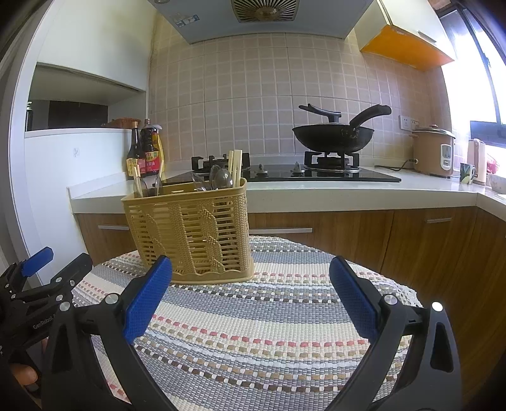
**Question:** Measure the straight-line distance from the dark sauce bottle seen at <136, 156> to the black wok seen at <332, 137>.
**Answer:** 31.6 inches

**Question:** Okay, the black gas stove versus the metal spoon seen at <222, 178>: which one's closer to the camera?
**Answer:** the metal spoon

